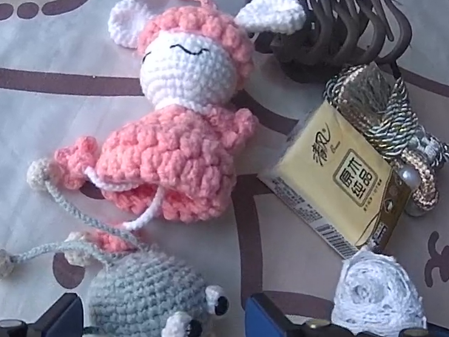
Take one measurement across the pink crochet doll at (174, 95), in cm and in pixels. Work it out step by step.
Physical span ≈ 10.4 cm
Edge pixels: (127, 210), (213, 3)
Span in pixels = sqrt((213 - 127)^2 + (210 - 3)^2) = 224 px
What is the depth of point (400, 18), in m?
0.211
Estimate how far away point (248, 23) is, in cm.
20.1
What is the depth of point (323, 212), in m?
0.211
